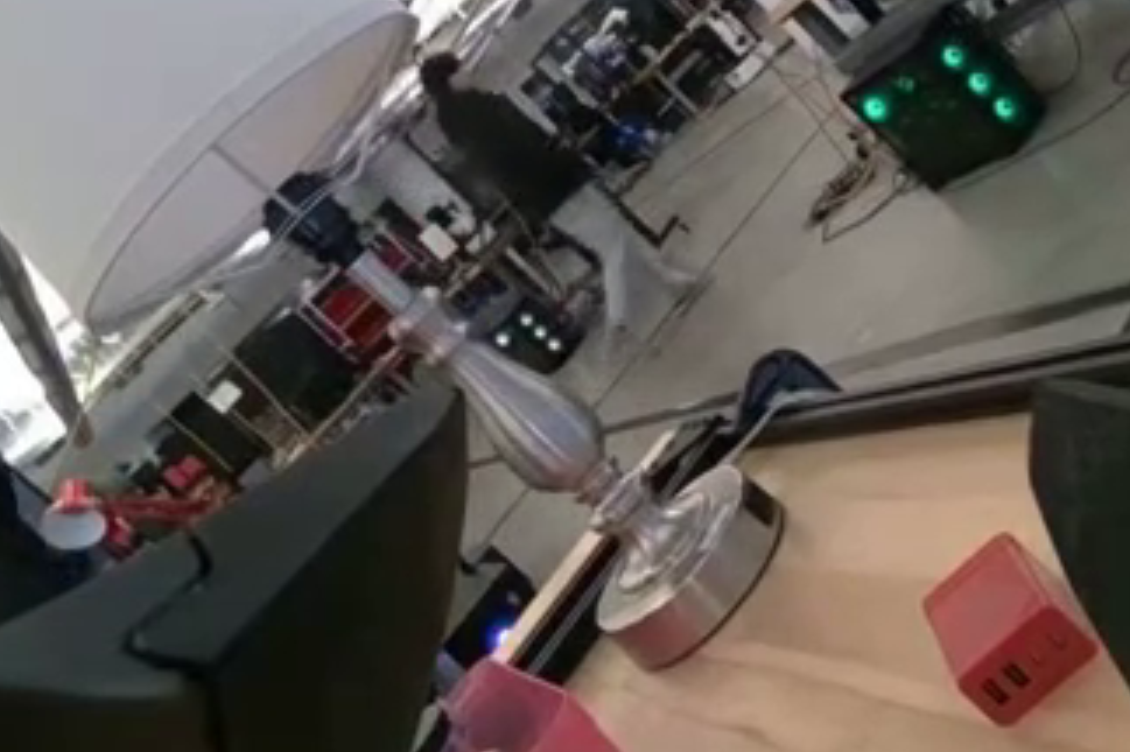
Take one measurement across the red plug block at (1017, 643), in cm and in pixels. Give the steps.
Real size ~ 5.5 cm
Opposite edges: (957, 571), (1053, 686)
Apparent size = sqrt((1053 - 957)**2 + (686 - 571)**2) = 150 px
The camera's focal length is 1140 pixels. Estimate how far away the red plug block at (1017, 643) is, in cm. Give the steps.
Depth = focal length * real size / apparent size = 1140 * 5.5 / 150 = 41.8 cm
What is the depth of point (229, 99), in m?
0.541
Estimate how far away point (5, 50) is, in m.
0.549
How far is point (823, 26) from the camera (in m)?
3.542
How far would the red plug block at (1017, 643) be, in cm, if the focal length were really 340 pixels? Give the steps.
Depth = focal length * real size / apparent size = 340 * 5.5 / 150 = 12.5 cm
